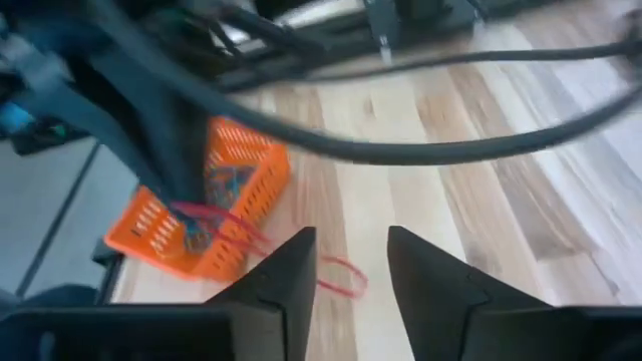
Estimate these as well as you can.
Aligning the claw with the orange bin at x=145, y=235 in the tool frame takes 175mm to the left and 96mm down.
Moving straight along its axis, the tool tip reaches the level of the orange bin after 170mm.
